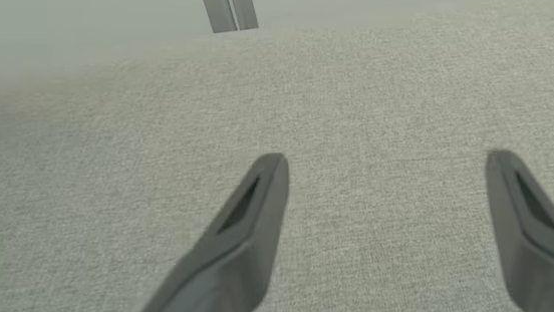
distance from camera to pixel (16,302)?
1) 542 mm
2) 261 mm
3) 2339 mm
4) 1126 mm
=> 2
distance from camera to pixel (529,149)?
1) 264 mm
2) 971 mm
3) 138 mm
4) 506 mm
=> 1
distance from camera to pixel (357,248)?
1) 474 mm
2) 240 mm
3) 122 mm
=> 2
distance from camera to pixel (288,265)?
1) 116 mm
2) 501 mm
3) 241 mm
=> 3
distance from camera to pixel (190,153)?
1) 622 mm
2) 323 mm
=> 2
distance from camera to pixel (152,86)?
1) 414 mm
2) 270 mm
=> 1
